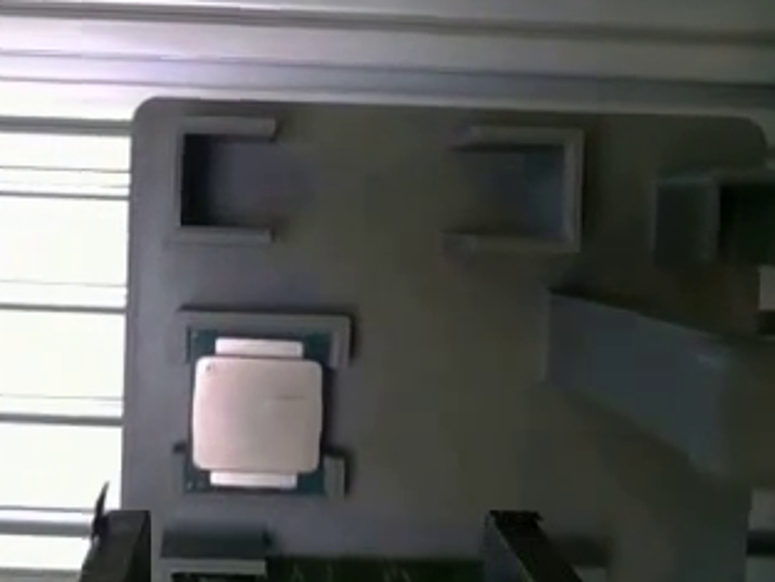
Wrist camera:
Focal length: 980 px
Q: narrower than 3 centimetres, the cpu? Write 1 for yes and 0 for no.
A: 0
